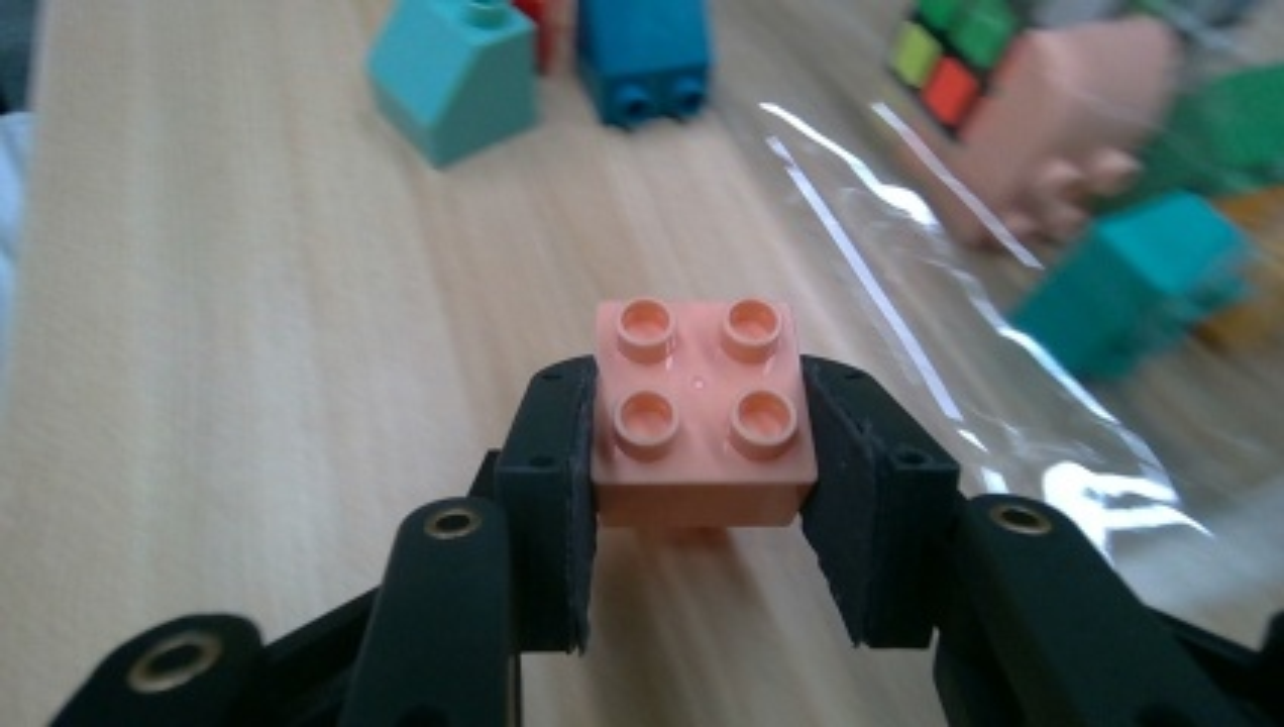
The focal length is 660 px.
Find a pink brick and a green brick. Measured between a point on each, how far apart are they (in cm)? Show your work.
Pink brick: at (701, 425), depth ≈ 8.2 cm
Green brick: at (916, 43), depth ≈ 19.3 cm
Gap across the image ≈ 12.6 cm
Depth gap = 19.3 - 8.2 = 11.1 cm
Total distance = √(gap across the image² + depth gap²) = √(12.6² + 11.1²) = 16.8 cm
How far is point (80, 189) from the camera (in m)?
0.153
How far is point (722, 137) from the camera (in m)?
0.183
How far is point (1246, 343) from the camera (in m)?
0.158
